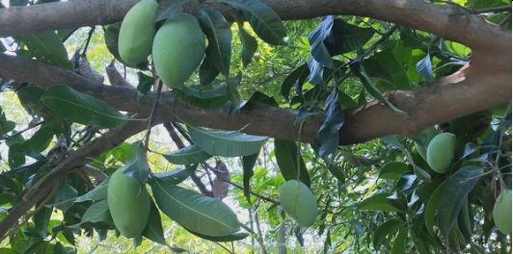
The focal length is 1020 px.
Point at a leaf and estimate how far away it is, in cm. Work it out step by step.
Position in the image: (195, 210)
Opposite edges: (151, 189), (237, 230)
Size in the image = sqrt((237 - 151)**2 + (230 - 189)**2) = 95 px
Actual size ~ 14.9 cm
Depth = focal length * actual size / size in the image = 1020 * 14.9 / 95 = 160.0 cm
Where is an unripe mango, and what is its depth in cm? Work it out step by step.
Position in the image: (178, 49)
Opposite edges: (169, 86), (186, 14)
Size in the image = sqrt((186 - 169)**2 + (86 - 14)**2) = 74 px
Actual size ~ 10.6 cm
Depth = focal length * actual size / size in the image = 1020 * 10.6 / 74 = 146.1 cm
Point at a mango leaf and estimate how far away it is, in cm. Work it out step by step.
Position in the image: (81, 107)
Opposite edges: (43, 93), (125, 122)
Size in the image = sqrt((125 - 43)**2 + (122 - 93)**2) = 87 px
Actual size ~ 14.6 cm
Depth = focal length * actual size / size in the image = 1020 * 14.6 / 87 = 171.2 cm
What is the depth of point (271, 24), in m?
1.615
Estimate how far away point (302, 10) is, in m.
1.673
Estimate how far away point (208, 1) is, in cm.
161.7
